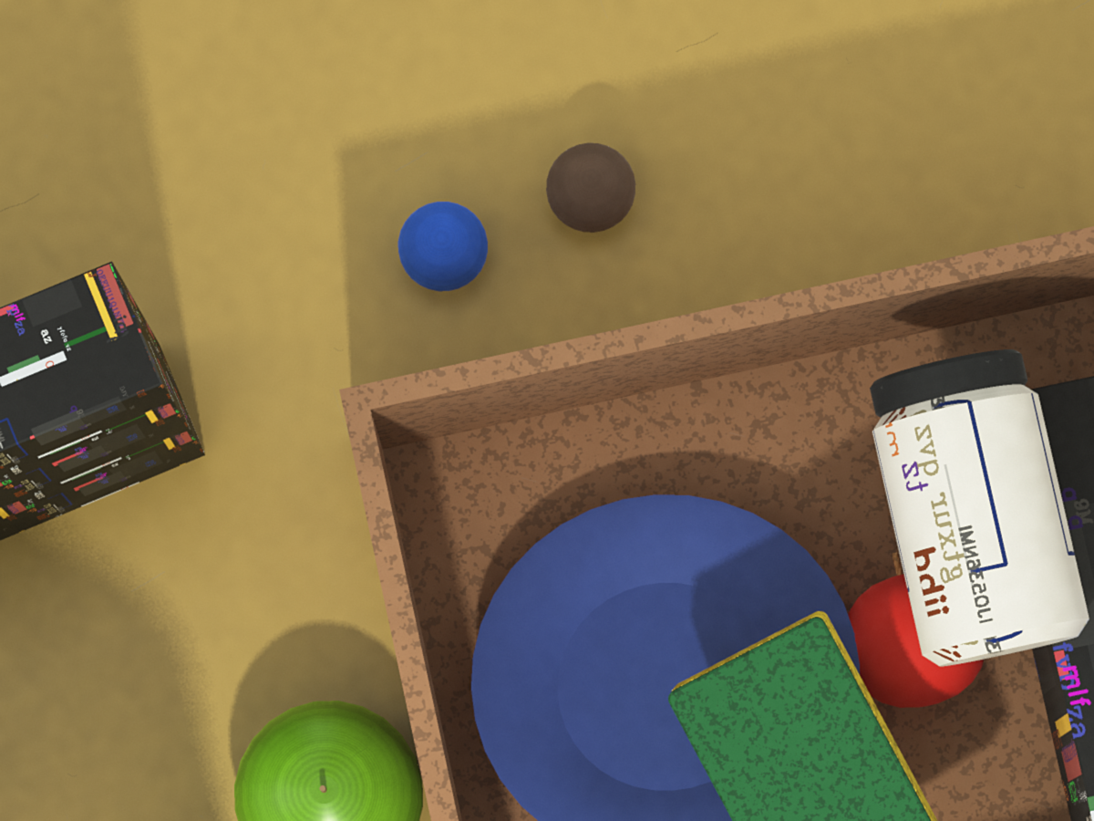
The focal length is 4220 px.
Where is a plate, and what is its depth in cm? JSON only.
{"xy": [625, 648], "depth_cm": 183.2}
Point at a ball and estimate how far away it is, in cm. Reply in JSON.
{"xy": [442, 246], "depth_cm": 185.0}
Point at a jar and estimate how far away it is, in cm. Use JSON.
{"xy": [976, 508], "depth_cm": 173.3}
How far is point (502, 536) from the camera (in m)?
1.867
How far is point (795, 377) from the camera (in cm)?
187.8
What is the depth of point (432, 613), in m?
1.862
